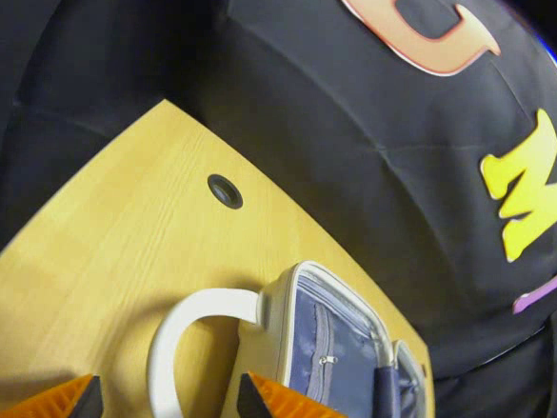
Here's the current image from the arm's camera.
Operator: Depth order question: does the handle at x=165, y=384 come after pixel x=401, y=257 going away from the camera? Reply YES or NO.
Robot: NO
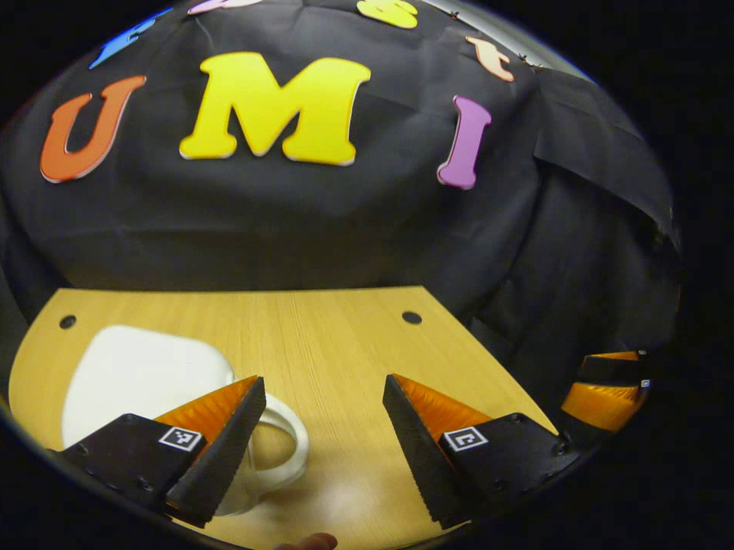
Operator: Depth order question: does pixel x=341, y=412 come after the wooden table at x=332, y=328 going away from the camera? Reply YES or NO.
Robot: NO
